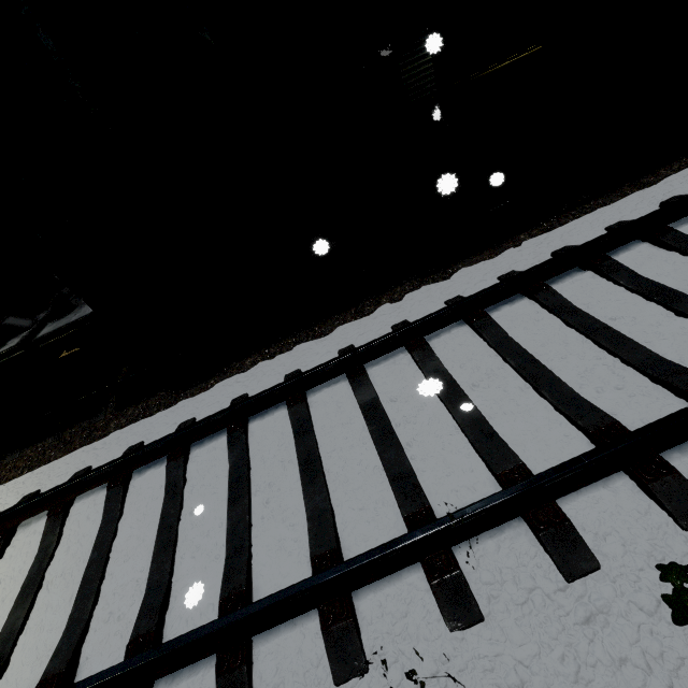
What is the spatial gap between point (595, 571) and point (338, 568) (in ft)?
5.15

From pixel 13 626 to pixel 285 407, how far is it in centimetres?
310

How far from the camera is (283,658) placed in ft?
7.45

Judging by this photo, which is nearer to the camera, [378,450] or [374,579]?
[374,579]

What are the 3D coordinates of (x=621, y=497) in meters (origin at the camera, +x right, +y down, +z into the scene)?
(1.84, 1.01, 2.27)

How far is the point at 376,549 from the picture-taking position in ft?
7.59

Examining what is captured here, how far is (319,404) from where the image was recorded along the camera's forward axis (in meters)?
3.89

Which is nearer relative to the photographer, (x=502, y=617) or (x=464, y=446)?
(x=502, y=617)

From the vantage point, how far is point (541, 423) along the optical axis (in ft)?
9.41

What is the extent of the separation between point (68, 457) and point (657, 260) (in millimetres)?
8066

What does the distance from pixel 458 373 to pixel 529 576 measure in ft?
6.01

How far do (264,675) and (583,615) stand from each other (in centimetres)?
199

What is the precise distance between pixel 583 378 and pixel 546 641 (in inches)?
78.6

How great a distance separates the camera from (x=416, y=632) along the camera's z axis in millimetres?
2133

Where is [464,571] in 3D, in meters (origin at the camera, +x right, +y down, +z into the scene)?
(0.80, 1.51, 2.28)

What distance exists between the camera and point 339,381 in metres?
4.09

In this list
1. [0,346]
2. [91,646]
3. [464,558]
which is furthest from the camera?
[0,346]

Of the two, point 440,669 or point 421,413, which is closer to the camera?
point 440,669

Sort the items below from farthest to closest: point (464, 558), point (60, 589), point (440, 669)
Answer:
1. point (60, 589)
2. point (464, 558)
3. point (440, 669)

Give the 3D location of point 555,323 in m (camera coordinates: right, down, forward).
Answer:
(2.22, -0.22, 3.61)

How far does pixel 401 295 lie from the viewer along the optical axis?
5203 millimetres

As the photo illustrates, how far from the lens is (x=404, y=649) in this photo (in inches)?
82.7

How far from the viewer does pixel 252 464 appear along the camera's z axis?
3.64 metres
